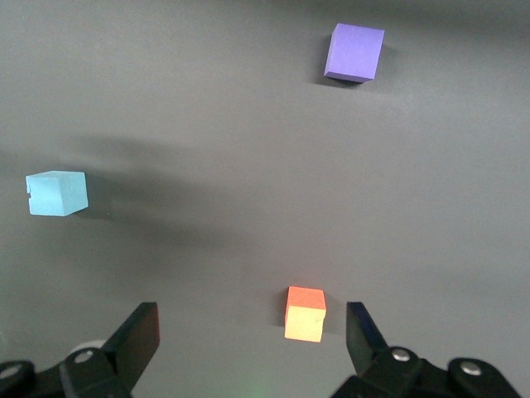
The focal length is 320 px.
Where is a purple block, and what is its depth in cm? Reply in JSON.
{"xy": [354, 53], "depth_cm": 42.2}
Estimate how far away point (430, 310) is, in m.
0.566
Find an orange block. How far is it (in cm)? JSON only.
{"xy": [305, 313], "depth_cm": 51.9}
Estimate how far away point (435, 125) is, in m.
0.487
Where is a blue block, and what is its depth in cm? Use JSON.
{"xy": [56, 191], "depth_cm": 49.7}
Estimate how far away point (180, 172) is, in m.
0.533
